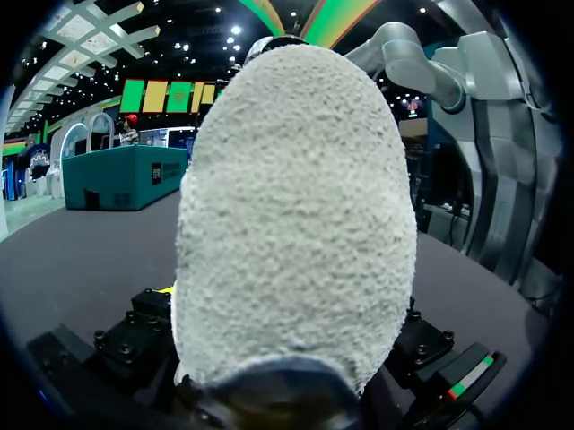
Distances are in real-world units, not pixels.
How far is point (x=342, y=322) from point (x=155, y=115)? 5.778m
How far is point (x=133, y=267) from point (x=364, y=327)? 0.207m
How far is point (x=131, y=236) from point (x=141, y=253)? 0.060m
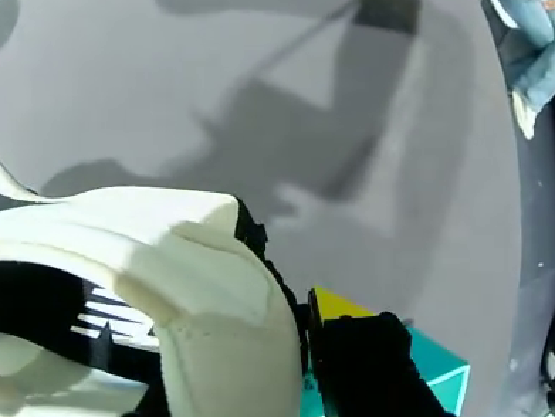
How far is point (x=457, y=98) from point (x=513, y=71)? 1.235m
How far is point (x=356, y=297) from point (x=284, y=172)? 0.192m
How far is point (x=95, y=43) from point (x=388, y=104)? 0.431m
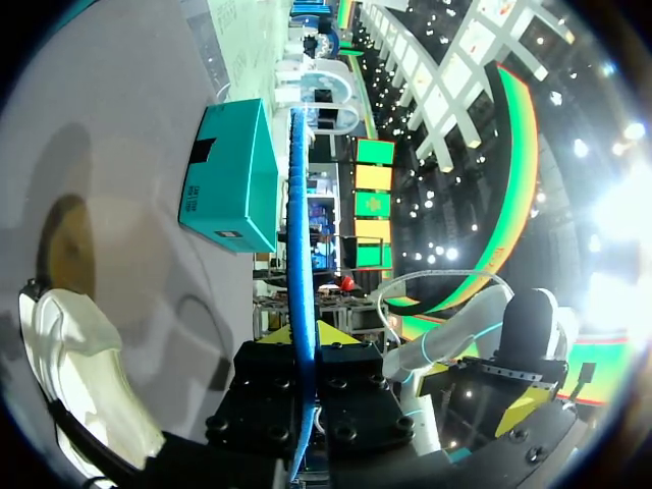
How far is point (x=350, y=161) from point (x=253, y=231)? 7.221m
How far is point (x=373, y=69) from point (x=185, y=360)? 10.047m
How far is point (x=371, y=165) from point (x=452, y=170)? 3.024m
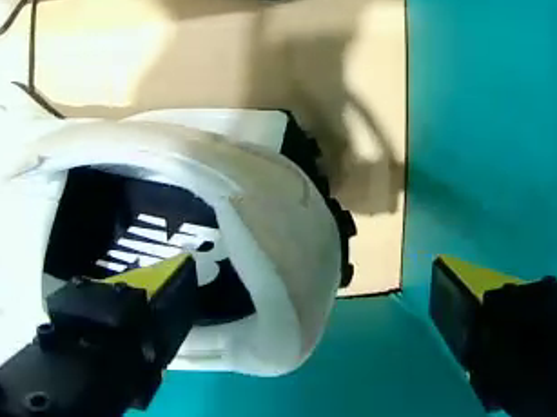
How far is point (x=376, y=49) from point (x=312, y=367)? 0.157m
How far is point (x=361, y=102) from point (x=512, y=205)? 0.105m
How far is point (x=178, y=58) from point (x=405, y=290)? 0.174m
